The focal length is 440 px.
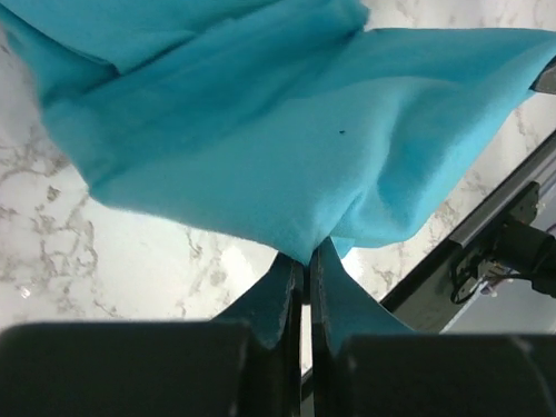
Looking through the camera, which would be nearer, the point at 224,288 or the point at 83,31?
the point at 83,31

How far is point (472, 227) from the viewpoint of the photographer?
1.714 feet

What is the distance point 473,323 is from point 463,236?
196 mm

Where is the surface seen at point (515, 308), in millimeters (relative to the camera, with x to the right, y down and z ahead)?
(417, 176, 739)

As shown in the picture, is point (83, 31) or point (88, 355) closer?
point (88, 355)

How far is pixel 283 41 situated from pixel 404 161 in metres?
0.12

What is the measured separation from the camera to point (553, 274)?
1.596 feet

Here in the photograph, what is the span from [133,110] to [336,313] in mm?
174

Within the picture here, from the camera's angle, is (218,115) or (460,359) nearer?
(460,359)

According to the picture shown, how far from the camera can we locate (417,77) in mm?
206

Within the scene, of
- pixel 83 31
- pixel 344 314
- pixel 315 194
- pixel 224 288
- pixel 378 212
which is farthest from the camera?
pixel 224 288

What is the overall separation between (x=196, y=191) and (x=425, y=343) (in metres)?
0.13

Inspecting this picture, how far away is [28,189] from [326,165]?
0.16 meters

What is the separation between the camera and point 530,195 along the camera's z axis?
583 millimetres

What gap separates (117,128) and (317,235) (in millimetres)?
138

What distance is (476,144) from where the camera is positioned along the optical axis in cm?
18.3

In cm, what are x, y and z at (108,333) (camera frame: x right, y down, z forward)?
(-1.3, 1.0, 3.5)

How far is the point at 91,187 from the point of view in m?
0.22

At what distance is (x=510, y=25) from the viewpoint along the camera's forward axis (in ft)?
1.39

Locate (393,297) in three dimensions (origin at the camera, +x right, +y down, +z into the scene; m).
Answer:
(0.128, 0.099, 0.480)

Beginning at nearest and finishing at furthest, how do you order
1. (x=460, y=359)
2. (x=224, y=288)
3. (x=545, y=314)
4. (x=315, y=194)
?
(x=460, y=359), (x=315, y=194), (x=224, y=288), (x=545, y=314)

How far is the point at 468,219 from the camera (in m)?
0.52

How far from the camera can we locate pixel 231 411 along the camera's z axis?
0.04 metres
